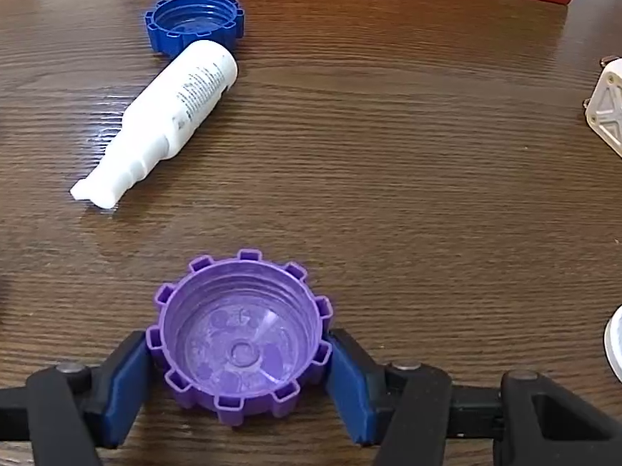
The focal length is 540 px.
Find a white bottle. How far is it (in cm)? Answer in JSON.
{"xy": [166, 123], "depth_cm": 21.4}
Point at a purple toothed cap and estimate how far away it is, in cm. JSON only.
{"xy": [244, 351], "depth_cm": 15.5}
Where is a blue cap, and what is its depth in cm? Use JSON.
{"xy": [196, 24], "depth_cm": 29.2}
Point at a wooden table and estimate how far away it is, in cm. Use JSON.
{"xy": [387, 167], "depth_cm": 23.0}
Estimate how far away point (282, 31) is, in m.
0.307
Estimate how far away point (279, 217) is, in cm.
21.1
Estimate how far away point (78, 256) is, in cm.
19.8
